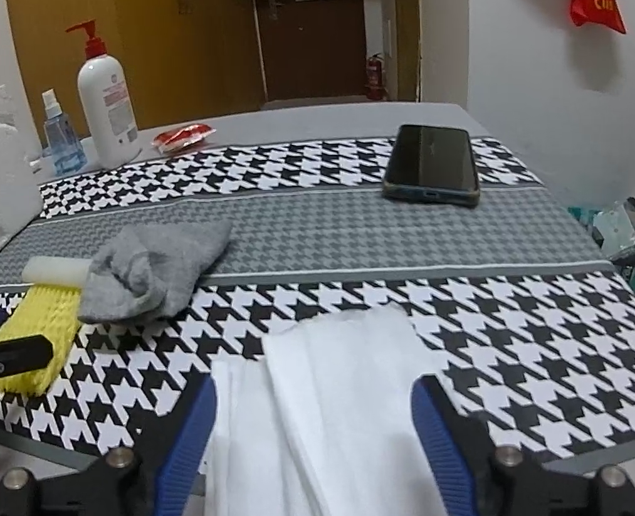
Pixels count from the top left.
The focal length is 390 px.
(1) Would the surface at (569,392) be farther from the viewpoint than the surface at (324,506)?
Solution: yep
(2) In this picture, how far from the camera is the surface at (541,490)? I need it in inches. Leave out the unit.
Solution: 2.3
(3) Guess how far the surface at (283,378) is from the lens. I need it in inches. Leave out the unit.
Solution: 5.9
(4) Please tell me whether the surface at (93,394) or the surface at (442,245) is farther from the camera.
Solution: surface at (442,245)
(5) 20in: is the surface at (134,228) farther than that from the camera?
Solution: nope
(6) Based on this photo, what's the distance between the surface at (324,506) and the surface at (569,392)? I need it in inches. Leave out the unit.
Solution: 4.7
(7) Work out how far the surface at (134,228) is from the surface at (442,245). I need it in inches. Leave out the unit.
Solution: 7.7
